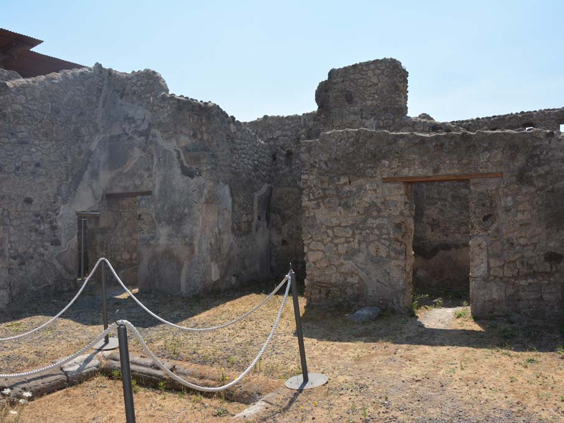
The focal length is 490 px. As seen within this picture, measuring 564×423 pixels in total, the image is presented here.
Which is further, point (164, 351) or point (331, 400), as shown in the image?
point (164, 351)

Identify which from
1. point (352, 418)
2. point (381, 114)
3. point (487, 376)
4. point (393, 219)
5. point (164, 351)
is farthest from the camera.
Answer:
point (381, 114)

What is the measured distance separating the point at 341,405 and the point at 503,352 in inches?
90.6

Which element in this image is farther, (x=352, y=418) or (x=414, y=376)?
(x=414, y=376)

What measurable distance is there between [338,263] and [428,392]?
3369 mm

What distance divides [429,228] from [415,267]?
86cm

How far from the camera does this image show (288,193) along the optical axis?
37.9 ft

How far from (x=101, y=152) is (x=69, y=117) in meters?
0.87

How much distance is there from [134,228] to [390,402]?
9075mm

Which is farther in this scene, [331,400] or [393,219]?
[393,219]

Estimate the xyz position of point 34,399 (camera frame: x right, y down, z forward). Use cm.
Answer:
(-248, 188, 495)

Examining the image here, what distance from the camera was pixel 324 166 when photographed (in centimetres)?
762

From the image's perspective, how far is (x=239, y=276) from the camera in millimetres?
10194

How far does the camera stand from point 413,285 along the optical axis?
9962 mm

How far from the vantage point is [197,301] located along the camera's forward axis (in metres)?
8.70

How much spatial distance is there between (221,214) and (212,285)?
1391 millimetres

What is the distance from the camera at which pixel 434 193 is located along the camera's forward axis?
996 centimetres

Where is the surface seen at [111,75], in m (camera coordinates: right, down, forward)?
(-3.49, -2.78, 10.11)

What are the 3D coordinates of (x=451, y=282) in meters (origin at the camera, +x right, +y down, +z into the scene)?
(3.42, 1.42, 9.86)

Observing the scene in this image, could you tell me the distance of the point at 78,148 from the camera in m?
9.67

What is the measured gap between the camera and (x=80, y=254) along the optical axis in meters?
12.3

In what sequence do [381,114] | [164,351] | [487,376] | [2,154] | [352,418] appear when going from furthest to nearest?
[381,114] → [2,154] → [164,351] → [487,376] → [352,418]

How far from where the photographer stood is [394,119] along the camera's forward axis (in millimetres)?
10840
